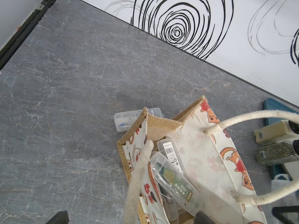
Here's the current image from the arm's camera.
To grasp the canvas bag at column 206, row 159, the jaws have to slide right.
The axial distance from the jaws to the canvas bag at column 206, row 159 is 6.7 in.
